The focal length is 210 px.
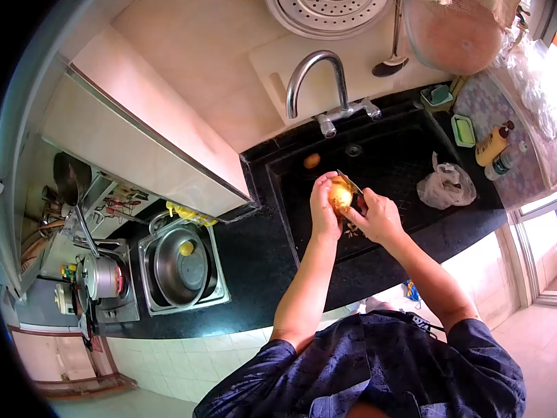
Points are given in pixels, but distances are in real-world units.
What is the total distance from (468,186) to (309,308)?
614 mm

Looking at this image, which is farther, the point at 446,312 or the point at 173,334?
the point at 173,334

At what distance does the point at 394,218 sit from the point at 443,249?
0.307 meters

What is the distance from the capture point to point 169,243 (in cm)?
98.6

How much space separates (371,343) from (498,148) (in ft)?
2.196

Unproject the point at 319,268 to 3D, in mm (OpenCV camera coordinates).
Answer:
(78, 117, 400)

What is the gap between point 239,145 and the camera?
698mm

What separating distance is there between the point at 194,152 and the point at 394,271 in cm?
60.5

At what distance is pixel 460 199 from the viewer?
1.542 feet

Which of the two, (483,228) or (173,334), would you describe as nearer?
(483,228)

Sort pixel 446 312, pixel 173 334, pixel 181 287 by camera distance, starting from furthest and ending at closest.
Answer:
pixel 181 287 > pixel 173 334 > pixel 446 312

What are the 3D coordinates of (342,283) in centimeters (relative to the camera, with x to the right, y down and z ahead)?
(18.6, 22.2, 58.7)

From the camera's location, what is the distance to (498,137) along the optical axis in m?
0.349

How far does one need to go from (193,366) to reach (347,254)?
68.55 inches

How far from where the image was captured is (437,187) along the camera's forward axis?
20.61 inches

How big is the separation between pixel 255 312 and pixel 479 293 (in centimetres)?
145.2

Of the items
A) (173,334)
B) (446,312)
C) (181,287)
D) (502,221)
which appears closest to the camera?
(446,312)

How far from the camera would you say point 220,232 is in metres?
0.774

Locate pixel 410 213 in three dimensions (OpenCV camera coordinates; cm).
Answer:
(44.4, 1.7, 62.7)

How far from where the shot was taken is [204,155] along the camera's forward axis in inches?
18.59

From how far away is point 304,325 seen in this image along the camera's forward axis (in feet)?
1.228

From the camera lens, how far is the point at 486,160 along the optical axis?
0.442 metres

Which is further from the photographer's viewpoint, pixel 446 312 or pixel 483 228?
pixel 483 228
